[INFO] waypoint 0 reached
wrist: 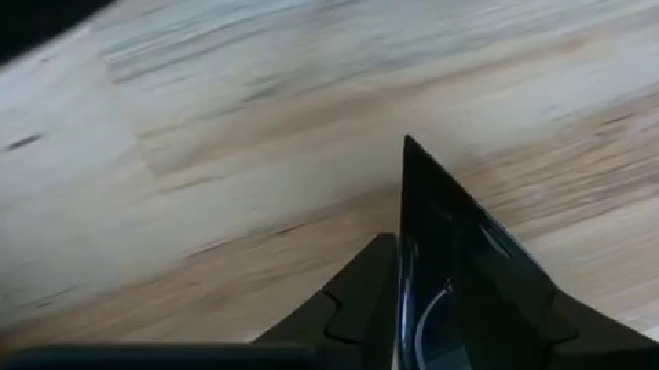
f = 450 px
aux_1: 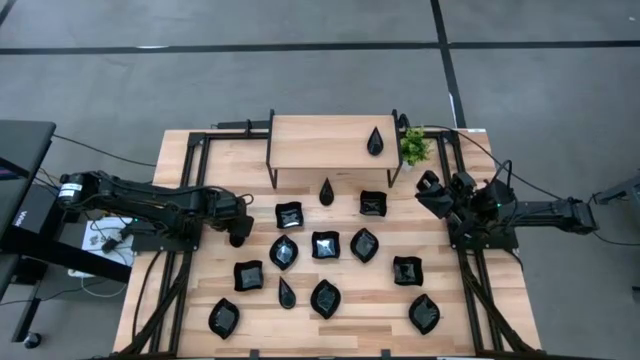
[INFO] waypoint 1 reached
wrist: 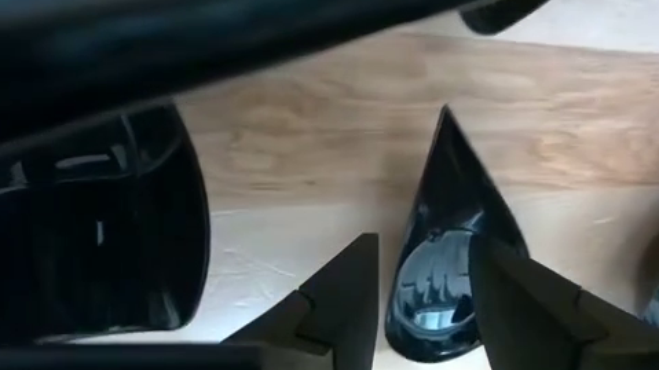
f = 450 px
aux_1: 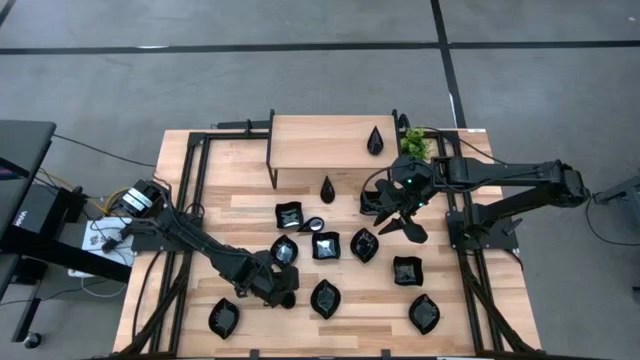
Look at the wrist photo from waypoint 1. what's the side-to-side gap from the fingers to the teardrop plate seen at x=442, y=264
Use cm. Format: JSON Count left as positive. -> {"left_cm": -0.6}
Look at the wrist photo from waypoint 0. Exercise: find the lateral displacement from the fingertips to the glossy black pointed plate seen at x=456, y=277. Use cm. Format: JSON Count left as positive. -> {"left_cm": -0.5}
